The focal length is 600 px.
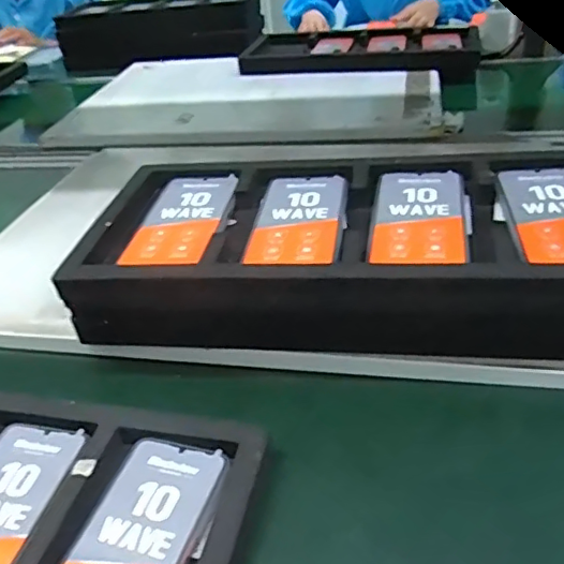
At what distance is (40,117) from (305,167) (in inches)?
42.20

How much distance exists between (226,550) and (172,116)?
83.0 cm

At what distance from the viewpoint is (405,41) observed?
125.4 cm

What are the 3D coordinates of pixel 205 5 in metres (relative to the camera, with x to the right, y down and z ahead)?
(-0.186, -0.670, 1.467)

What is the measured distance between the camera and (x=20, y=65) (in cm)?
145.9

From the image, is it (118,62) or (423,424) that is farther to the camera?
(118,62)

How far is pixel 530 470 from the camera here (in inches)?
17.05

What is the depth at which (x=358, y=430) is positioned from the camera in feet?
1.571

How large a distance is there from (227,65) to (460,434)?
3.530 ft

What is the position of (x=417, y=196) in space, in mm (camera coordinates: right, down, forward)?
(125, -79, 558)

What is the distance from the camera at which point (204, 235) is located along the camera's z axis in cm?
53.5

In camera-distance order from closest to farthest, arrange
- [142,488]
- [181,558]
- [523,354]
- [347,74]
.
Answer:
[181,558] → [142,488] → [523,354] → [347,74]

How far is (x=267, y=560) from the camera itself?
0.395 m

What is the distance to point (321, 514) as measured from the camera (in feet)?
1.392

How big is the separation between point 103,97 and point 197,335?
916mm

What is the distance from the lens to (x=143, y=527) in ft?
1.341

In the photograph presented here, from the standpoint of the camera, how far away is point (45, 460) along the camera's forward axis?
46.6cm

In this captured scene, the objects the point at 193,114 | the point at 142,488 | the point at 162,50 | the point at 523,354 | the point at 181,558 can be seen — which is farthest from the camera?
the point at 162,50

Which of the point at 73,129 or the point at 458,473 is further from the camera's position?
the point at 73,129

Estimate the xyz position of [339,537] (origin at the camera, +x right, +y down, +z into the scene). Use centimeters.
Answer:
(3.9, 17.4, 41.0)

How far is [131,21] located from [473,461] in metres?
1.379

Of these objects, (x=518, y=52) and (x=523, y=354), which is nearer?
(x=523, y=354)

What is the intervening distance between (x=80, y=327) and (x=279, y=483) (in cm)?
23.1
